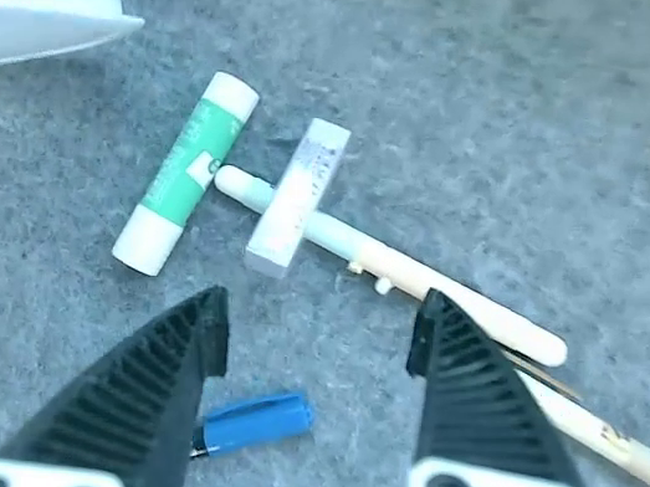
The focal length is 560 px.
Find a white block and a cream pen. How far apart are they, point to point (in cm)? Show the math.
White block: at (298, 198), depth: about 19.1 cm
Cream pen: at (402, 278), depth: about 20.3 cm
Gap across the image: about 4.8 cm
Depth gap = 20.3 - 19.1 = 1.2 cm
Total distance = sqrt(gap across the image^2 + depth gap^2) = sqrt(4.8^2 + 1.2^2) = 4.9 cm
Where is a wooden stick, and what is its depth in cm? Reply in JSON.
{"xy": [588, 427], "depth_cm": 19.2}
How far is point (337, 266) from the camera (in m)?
0.21
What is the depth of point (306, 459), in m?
0.21
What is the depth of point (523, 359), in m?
0.20
